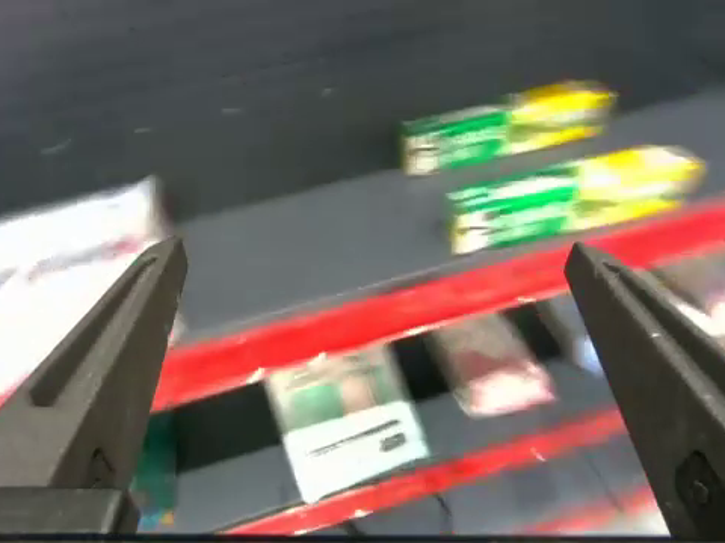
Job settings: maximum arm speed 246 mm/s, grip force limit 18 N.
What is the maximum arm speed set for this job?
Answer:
The maximum arm speed is set to 246 mm/s.
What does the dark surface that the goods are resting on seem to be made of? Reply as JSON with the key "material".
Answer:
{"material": "metal"}
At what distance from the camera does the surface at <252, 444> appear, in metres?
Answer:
0.662 m
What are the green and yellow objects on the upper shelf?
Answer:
They are two small, long cardboard-style product boxes.
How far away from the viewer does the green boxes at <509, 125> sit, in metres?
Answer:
0.446 m
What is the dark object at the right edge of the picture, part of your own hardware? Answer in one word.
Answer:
Gripper
